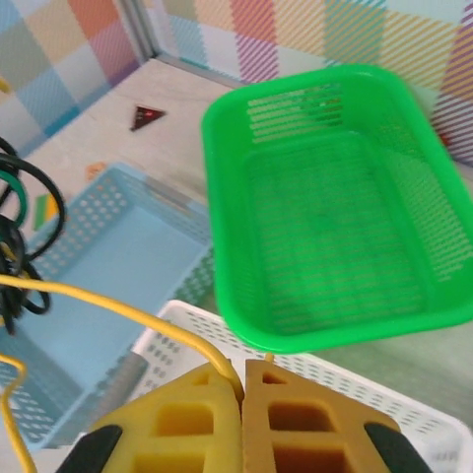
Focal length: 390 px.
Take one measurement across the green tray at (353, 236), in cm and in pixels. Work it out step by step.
Physical size: about 26.1 cm
Edges: (213, 228), (462, 184)
Size in pixels = sqrt((462 - 213)^2 + (228 - 184)^2) = 253 px
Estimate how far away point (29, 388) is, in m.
0.440
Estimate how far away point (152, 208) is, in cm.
54.9
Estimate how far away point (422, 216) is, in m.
0.454
